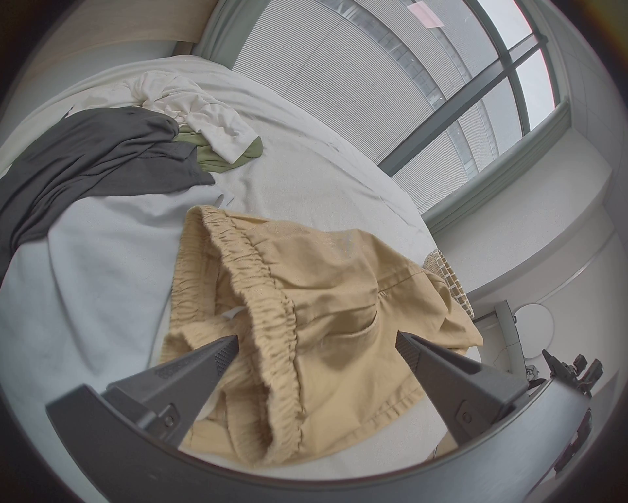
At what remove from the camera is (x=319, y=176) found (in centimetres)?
38.8

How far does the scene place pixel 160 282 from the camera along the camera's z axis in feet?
0.353

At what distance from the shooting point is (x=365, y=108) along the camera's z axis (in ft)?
3.075

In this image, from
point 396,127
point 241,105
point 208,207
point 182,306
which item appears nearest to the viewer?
point 182,306

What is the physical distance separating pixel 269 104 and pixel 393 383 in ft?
2.689

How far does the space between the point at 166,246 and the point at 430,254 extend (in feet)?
2.112

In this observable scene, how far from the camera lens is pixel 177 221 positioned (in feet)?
0.434

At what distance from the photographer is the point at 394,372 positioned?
14.3 cm

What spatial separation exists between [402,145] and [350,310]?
153.2cm

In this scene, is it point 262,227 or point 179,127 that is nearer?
point 262,227

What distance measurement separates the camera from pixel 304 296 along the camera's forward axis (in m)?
0.109

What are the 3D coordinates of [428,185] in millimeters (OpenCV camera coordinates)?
(1085, -618, 1333)

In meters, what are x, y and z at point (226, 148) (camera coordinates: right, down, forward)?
(-0.135, -0.160, 0.221)

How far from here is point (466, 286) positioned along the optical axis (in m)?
1.348

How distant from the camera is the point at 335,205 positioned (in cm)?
36.0

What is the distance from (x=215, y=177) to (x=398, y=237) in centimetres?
51.8

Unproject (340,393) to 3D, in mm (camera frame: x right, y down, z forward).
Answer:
(25, 128, 124)

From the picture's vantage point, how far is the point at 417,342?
7.3 centimetres

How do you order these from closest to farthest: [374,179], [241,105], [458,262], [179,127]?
[179,127]
[241,105]
[374,179]
[458,262]

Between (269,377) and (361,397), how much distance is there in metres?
0.108

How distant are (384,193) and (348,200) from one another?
426 mm

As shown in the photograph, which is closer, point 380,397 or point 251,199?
point 380,397
